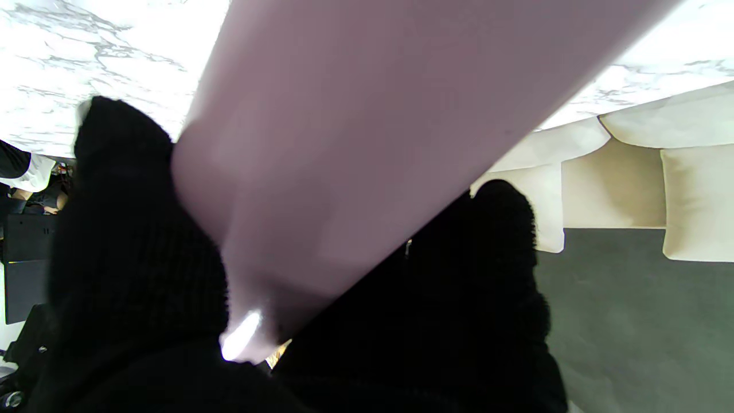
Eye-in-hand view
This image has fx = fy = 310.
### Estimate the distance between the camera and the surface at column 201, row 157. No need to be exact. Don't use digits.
Seven centimetres

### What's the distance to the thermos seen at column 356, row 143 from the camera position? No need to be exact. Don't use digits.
Six centimetres

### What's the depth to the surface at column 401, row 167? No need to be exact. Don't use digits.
Seven centimetres

